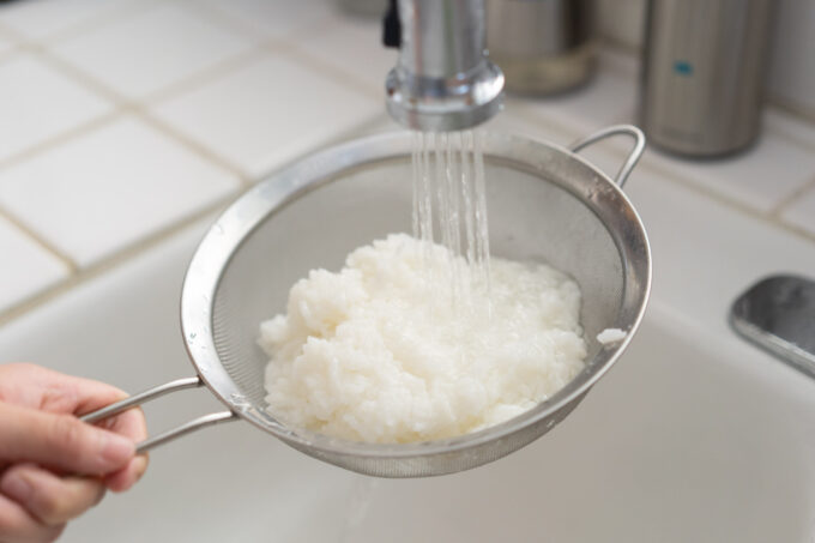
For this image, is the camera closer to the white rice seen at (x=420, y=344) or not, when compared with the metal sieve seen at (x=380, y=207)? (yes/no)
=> Yes
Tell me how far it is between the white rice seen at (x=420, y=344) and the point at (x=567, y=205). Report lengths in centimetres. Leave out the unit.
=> 8.9
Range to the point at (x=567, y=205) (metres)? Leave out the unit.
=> 0.504
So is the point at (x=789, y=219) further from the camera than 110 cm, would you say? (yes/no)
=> No
